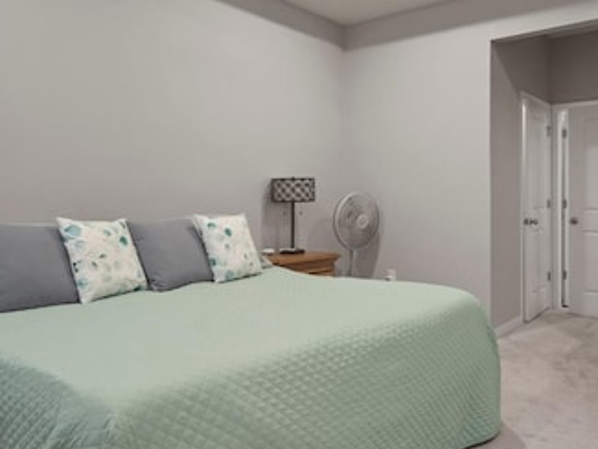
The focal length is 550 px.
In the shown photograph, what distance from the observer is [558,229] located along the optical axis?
5.06 metres

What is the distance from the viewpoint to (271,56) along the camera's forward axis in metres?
4.26

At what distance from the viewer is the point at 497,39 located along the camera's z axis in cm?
401

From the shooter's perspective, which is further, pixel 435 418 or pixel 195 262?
pixel 195 262

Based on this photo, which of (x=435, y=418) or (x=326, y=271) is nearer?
(x=435, y=418)

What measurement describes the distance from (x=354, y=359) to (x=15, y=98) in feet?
7.43

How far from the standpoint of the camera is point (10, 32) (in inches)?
114

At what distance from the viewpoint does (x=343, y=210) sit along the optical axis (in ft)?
14.3

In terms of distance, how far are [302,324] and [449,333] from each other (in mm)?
688

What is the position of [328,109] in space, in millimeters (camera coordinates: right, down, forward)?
(270, -1004, 4773)

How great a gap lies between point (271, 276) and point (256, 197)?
3.97 feet

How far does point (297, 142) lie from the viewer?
4482 mm

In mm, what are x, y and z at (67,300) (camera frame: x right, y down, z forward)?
(-969, 320, 2411)

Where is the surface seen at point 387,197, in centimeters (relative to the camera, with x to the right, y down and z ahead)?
(76, -23, 465)

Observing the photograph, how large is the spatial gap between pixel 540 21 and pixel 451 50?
0.69 m

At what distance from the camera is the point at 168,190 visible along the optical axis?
142 inches

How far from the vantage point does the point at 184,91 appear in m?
3.67

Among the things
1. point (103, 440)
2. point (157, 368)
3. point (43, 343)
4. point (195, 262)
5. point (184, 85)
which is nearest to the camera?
point (103, 440)

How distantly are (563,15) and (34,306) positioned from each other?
12.0 ft

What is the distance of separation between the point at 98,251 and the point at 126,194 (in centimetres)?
88

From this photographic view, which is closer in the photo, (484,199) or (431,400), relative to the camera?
(431,400)

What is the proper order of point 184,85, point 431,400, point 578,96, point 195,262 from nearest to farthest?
1. point 431,400
2. point 195,262
3. point 184,85
4. point 578,96

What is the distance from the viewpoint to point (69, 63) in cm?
311
